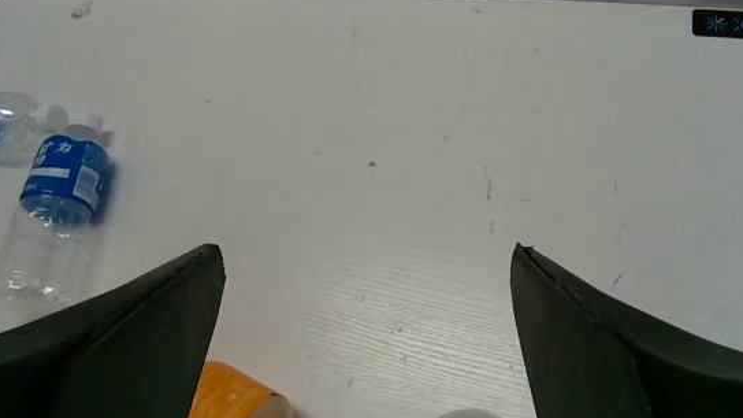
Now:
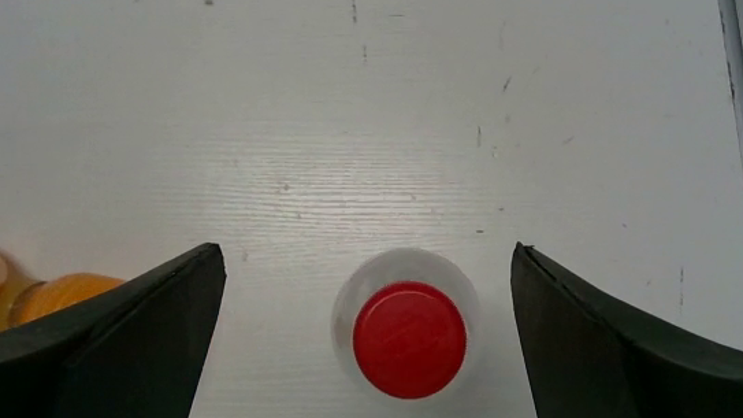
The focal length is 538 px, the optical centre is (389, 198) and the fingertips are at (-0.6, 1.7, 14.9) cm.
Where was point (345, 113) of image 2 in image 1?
[464, 275]
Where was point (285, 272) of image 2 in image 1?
[381, 406]
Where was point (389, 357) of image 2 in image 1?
out of view
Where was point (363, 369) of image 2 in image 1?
out of view
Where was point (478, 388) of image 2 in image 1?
out of view
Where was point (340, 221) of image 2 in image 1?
[439, 371]
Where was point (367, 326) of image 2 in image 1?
out of view
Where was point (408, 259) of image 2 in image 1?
out of view
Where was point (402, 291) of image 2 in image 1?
out of view
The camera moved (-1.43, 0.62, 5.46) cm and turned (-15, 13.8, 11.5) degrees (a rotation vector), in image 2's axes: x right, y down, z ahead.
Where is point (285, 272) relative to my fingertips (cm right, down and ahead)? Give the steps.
Same point in image 1: (381, 406)
Lens distortion: small
With the camera's turn undone = (381, 406) rotated by (15, -13.8, -11.5) degrees = (280, 269)
Parallax in x = 280 - 285 = -5 px, too small to triangulate
Depth ≈ 37.5 cm
Right of the camera = (x - centre x) · depth / focal length = (285 - 389) · 37.5 / 538 = -7.2 cm
Down from the camera = (y - centre y) · depth / focal length = (272 - 198) · 37.5 / 538 = 5.2 cm
From the fingertips = (right, down, depth) - fingertips = (-7.2, 5.2, 37.5) - (-0.6, 1.7, 14.9) = (-6.6, 3.5, 22.6) cm
If I closed now, would that point be between the fingertips? no
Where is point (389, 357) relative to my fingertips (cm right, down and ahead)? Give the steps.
Same point in image 1: out of view, so can't triangulate
Depth ≈ 14.5 cm
Right of the camera = (x - centre x) · depth / focal length = (389 - 389) · 14.5 / 538 = 0.0 cm
Down from the camera = (y - centre y) · depth / focal length = (357 - 198) · 14.5 / 538 = 4.3 cm
From the fingertips = (right, down, depth) - fingertips = (0.0, 4.3, 14.5) - (-0.6, 1.7, 14.9) = (0.6, 2.6, -0.4) cm
If I closed now, would that point be between the fingertips? maybe
